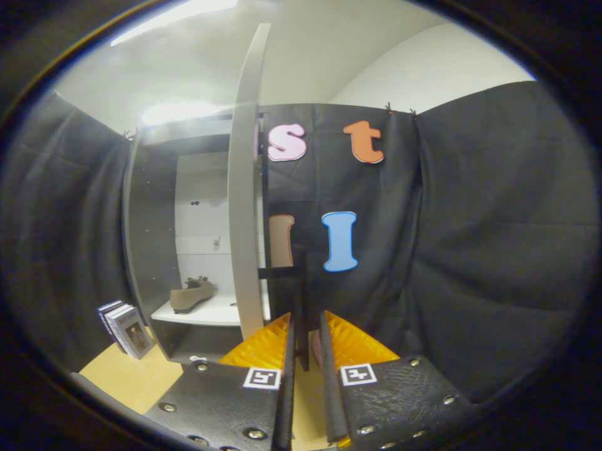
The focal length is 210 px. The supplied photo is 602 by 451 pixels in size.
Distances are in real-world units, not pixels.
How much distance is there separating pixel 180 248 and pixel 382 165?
0.962m

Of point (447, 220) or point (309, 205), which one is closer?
point (447, 220)

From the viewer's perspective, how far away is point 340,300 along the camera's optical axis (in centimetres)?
91.5

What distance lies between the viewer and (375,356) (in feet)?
0.257

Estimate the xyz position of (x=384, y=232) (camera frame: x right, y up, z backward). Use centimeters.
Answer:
(37.7, -3.2, -87.4)

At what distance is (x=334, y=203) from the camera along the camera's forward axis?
898mm

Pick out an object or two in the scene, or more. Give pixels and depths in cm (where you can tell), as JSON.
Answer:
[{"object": "open cabinet door", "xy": [246, 207]}, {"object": "white shelf", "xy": [200, 313], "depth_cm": 49.0}]

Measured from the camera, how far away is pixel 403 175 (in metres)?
0.827

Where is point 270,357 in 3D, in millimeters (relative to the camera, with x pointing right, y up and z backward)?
(-16, -77, -83)

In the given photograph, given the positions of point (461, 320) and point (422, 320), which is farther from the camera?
point (422, 320)

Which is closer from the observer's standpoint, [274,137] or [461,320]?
[461,320]

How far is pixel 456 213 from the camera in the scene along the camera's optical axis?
0.634 m

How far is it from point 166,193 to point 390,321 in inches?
50.37

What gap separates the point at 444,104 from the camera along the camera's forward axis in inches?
23.02

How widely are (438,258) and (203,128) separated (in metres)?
0.988

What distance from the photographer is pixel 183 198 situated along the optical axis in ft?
2.322

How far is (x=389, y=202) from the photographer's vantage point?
0.861m

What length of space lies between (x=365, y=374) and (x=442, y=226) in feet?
2.810
